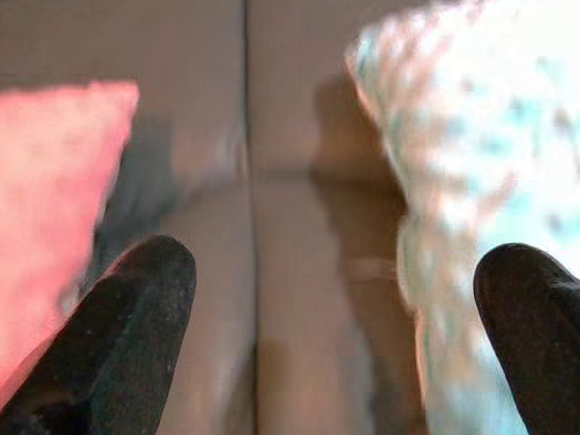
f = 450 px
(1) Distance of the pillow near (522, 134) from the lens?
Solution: 6.6 inches
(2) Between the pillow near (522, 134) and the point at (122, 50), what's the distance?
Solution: 12.6 inches
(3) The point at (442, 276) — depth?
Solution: 6.6 inches
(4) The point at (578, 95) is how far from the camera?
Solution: 6.6 inches
